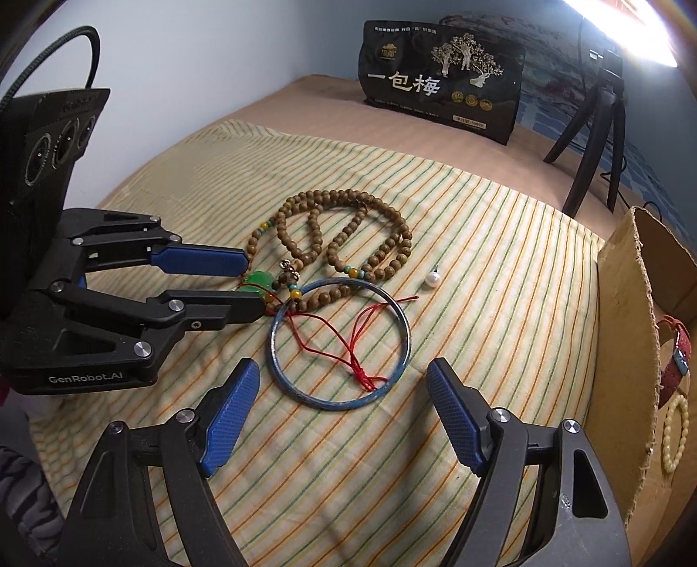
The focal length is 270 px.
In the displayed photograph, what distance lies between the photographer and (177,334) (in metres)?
0.093

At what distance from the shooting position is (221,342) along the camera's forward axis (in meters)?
0.139

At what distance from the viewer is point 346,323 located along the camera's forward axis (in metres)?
0.138

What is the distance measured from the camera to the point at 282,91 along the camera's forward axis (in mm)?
430

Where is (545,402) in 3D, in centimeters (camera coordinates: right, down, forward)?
(10.5, 5.8, 10.0)

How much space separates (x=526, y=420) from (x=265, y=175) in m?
0.272

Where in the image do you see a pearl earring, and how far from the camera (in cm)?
[432,277], 14.5 cm

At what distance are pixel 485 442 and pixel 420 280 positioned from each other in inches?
3.99

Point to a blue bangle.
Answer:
[340,345]

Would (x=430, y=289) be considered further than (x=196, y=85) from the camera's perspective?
No

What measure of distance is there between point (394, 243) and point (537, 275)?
102 millimetres

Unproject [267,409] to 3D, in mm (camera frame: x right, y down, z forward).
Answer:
(-36, 57, 116)

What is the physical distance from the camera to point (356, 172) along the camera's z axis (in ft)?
0.720

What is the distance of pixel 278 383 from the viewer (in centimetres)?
12.3

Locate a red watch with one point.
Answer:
[673, 362]

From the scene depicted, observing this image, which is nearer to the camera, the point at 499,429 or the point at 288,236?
the point at 499,429

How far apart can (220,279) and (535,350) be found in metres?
0.197

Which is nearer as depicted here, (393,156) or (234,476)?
(234,476)

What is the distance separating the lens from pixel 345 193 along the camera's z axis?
0.642 feet

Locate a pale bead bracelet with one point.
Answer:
(673, 434)

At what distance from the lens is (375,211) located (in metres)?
0.189
